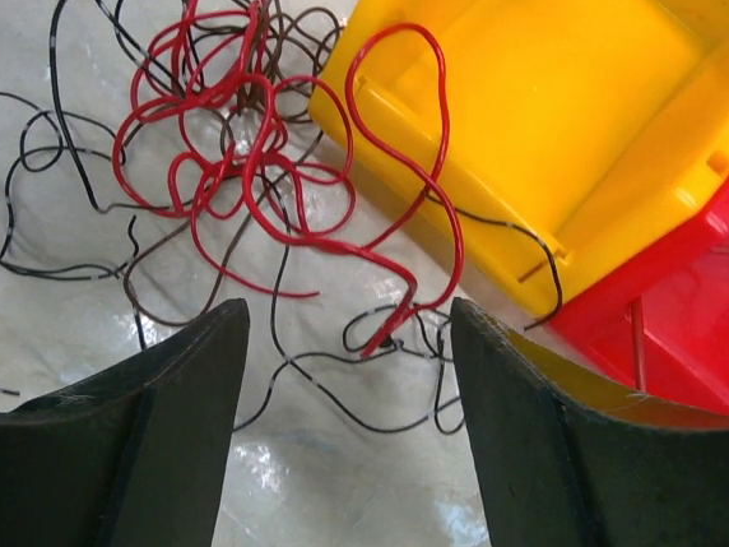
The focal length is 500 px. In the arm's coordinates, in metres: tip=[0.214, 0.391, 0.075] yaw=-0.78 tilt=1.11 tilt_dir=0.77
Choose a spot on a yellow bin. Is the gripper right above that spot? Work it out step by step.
Yellow bin: at (599, 50)
Where the gripper would land: (342, 327)
Error right in the image: about 0.120 m
Error up in the image: about 0.129 m
Image right, in the arm's axes = (cos(yaw), sin(yaw)) = (cos(-0.78), sin(-0.78)) = (0.711, -0.703)
Image up, in the arm's axes = (-sin(yaw), cos(yaw)) = (0.703, 0.711)
Move = error right * image right + error up * image up = 0.120 * (0.711, -0.703) + 0.129 * (0.703, 0.711) = (0.176, 0.007) m
Goal = tip + move = (0.214, 0.391) + (0.176, 0.007) = (0.390, 0.398) m
Length of the move = sqrt(0.176^2 + 0.007^2) = 0.176 m
Lined up (within 0.02 m)? 0.176 >= 0.02, so no
